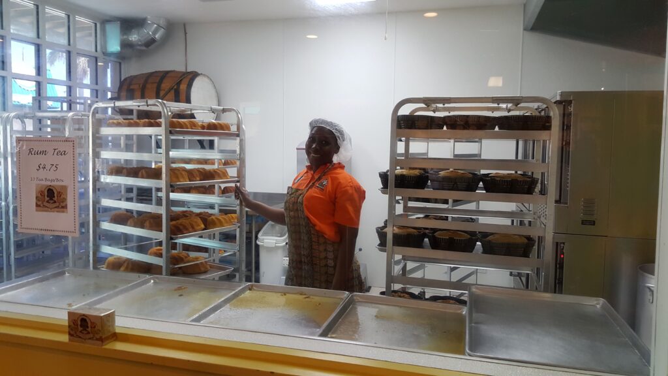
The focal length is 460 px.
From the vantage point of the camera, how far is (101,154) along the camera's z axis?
2.01 m

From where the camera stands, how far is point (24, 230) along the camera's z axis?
5.36ft

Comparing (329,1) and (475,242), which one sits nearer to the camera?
(329,1)

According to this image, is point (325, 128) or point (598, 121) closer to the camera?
point (598, 121)

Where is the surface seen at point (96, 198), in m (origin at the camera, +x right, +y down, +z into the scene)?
(-1.02, 0.04, 1.96)

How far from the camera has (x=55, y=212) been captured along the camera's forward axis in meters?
1.55

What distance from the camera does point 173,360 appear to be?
1.03m

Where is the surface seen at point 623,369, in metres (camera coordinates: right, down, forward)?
(0.61, 0.38, 0.96)

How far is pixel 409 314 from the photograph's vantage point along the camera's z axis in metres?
1.33

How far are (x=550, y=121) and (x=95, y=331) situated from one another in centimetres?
167

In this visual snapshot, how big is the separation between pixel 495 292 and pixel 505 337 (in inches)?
12.0

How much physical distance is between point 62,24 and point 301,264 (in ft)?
4.29

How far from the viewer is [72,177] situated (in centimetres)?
154

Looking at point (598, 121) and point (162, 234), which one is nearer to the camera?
point (598, 121)

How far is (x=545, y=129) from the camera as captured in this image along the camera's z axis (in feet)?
5.82

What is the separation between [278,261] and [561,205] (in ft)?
3.86

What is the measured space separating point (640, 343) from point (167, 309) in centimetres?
122

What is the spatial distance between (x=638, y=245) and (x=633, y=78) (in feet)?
1.70

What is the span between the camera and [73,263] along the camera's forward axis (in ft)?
6.02

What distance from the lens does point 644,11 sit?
1.37m

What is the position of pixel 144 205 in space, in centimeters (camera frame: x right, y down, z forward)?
(-87, 8, 211)
